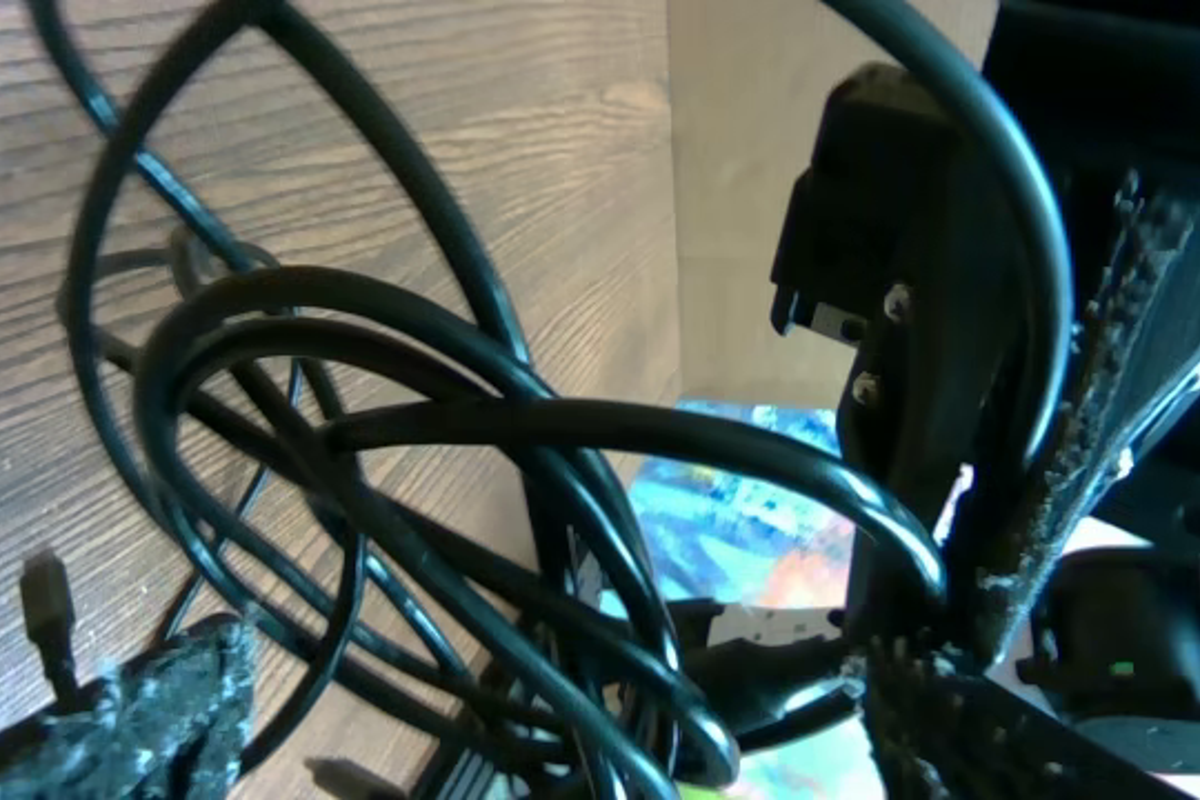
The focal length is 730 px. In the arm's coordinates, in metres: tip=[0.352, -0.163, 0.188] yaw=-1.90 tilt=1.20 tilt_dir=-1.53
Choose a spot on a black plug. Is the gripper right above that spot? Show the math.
Black plug: at (47, 610)
Going straight down, the gripper lands: left of the image
Error right in the image ≈ 0.051 m
Error up in the image ≈ -0.047 m
Image right, in the arm's axes = (cos(yaw), sin(yaw)) = (cos(-1.90), sin(-1.90)) = (-0.323, -0.946)
Image up, in the arm's axes = (-sin(yaw), cos(yaw)) = (0.946, -0.323)
Move = error right × image right + error up × image up = 0.051 × (-0.323, -0.946) + (-0.047) × (0.946, -0.323) = (-0.061, -0.033) m
Target = tip + move = (0.352, -0.163) + (-0.061, -0.033) = (0.291, -0.196) m
Distance to move = √((-0.061)² + (-0.033)²) = 0.069 m
Lined up (within 0.02 m)? 0.069 ≥ 0.02, so no
